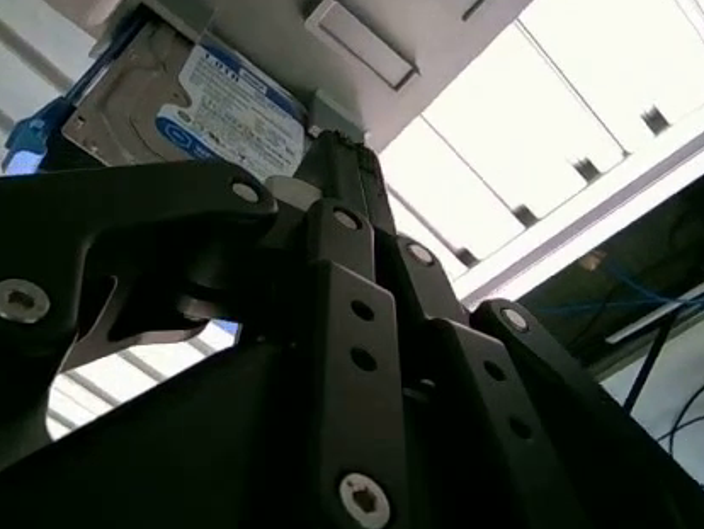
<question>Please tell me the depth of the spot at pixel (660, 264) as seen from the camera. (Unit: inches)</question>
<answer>Somewhere near 54.4in.</answer>
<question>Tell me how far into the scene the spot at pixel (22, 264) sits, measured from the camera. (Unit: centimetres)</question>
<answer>The depth is 7.7cm.</answer>
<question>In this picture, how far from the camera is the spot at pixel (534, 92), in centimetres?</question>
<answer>Roughly 33.4cm from the viewpoint.</answer>
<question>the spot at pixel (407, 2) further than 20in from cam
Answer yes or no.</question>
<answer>No.</answer>
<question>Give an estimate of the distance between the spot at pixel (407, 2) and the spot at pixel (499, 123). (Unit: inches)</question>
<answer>Roughly 3.2in in a straight line.</answer>
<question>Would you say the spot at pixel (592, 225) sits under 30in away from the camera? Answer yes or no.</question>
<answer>Yes.</answer>
